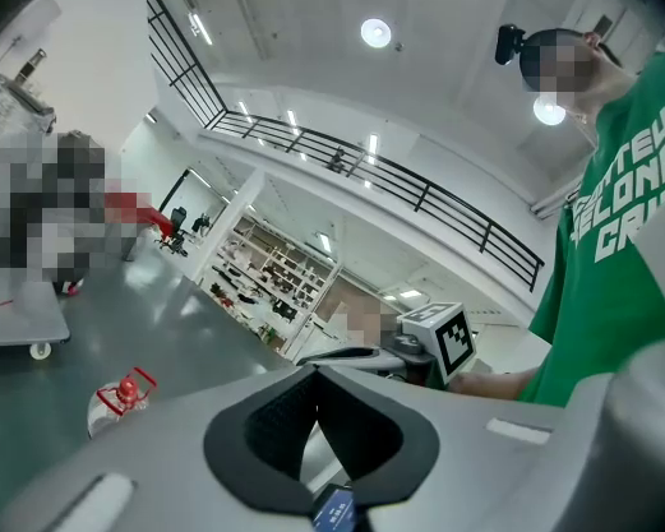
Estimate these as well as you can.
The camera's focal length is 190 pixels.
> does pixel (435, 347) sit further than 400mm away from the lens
no
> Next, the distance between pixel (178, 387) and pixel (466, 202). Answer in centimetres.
449.9cm
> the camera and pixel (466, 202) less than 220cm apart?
no
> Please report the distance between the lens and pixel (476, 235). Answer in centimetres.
288.8cm
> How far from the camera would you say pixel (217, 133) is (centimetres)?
341.7cm
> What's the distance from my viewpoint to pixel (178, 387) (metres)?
0.939m
